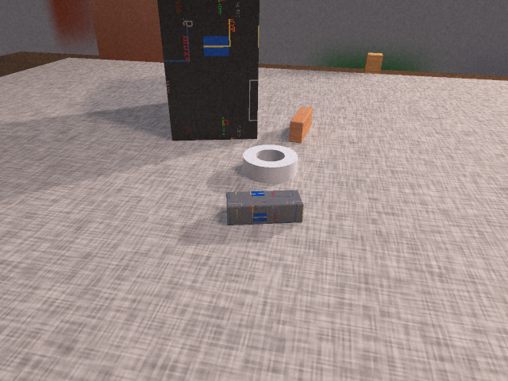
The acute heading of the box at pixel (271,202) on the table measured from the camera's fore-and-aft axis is 85°.
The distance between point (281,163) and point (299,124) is 10.6 cm.
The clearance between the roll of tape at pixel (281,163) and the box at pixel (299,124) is 6.0 cm.
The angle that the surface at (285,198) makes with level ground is 0°.
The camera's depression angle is 30°.
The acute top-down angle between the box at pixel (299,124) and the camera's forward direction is 18°.
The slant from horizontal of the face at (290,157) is 0°.
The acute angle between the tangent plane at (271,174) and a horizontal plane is 90°.
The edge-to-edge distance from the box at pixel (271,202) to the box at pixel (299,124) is 15.8 cm.
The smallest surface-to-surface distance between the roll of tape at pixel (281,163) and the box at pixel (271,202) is 4.8 cm.
